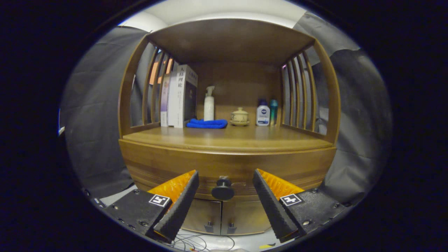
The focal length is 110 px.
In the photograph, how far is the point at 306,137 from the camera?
258 mm

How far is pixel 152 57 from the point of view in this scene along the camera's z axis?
0.833 ft

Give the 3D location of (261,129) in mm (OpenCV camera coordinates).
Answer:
(129, 5, 411)

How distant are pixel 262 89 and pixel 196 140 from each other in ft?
1.446

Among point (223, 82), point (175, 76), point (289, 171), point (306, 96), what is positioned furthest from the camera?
point (223, 82)

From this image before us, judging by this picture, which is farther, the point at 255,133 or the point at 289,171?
the point at 255,133

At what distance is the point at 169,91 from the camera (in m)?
0.363

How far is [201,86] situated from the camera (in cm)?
51.7

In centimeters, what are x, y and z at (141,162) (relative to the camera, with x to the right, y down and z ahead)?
(-19.9, 9.3, 19.4)

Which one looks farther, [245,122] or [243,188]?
[245,122]

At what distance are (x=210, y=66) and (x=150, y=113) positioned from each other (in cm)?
38.9

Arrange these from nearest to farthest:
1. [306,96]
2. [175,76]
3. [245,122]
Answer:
[306,96] → [175,76] → [245,122]

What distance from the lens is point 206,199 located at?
198 mm

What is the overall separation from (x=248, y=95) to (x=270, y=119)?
0.552 ft

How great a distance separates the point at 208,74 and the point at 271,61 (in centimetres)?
33.1

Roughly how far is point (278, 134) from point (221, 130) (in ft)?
0.569

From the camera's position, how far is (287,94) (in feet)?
1.487

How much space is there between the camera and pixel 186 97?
0.397m

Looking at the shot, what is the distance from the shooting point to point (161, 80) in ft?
1.154

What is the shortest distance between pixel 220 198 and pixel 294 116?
16.89 inches

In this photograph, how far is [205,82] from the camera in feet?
1.683

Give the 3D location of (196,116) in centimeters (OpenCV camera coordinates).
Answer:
(-14.9, -6.5, 54.6)

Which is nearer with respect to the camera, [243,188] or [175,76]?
[243,188]
